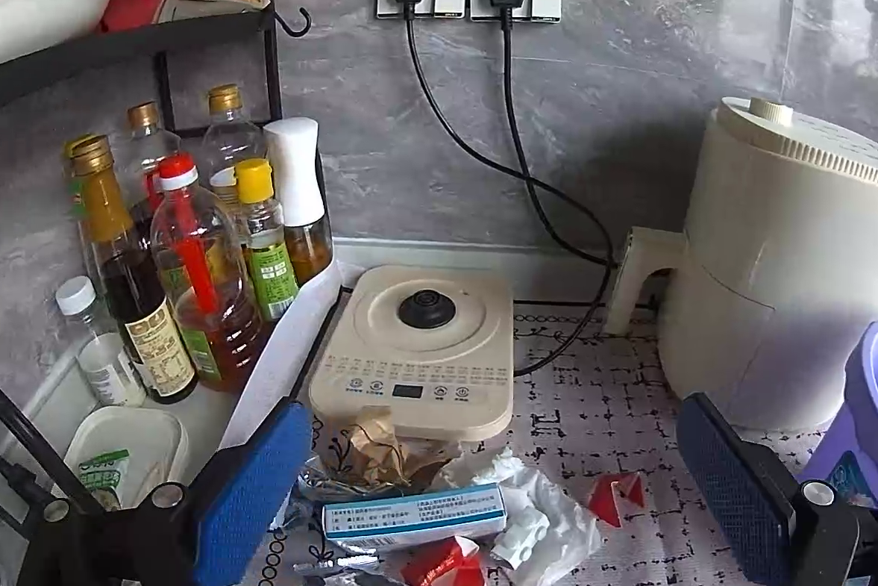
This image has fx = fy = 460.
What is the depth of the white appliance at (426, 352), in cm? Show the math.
Real span ≈ 17.0 cm
Edges: (327, 347), (512, 358)
Apparent span = √((512 - 327)² + (358 - 347)²) = 185 px
Distance = focal length × real span / apparent span = 460 × 17.0 / 185 = 42.3 cm
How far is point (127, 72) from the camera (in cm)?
34.7
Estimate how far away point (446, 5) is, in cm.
37.9
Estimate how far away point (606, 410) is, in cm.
38.4
